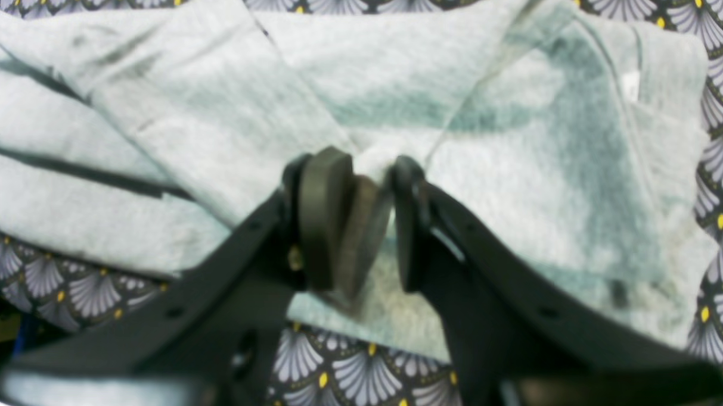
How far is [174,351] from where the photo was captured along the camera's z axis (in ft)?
0.165

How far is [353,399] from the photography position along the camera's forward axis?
0.481 ft

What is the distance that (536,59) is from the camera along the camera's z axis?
0.116 m

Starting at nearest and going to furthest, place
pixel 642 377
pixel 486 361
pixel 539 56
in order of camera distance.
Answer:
pixel 642 377, pixel 486 361, pixel 539 56

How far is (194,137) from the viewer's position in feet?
0.492

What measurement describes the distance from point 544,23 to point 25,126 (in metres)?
0.261

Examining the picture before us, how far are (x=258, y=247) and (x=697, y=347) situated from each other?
0.176 metres

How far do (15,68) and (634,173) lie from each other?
30.5 cm

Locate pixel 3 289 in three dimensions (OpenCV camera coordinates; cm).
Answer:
(-20.7, 5.0, 18.6)

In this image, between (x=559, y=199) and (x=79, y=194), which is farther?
(x=79, y=194)

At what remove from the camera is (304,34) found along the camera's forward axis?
5.69 inches

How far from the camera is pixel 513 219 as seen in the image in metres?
0.122

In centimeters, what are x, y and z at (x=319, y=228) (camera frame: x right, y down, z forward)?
(-1.1, 0.7, 8.6)

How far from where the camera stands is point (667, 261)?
12.1 cm

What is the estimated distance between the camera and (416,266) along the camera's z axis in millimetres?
93

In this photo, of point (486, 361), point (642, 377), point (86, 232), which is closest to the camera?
point (642, 377)

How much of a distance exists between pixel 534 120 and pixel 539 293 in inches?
3.23

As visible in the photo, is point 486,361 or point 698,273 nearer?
point 486,361

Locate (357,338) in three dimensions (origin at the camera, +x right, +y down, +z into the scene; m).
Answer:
(-0.002, 0.063, 0.151)

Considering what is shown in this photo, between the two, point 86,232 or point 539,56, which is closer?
point 539,56

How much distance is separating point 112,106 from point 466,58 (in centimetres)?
16.1

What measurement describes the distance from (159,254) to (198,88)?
82 millimetres

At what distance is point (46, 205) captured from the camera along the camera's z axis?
17.7 cm
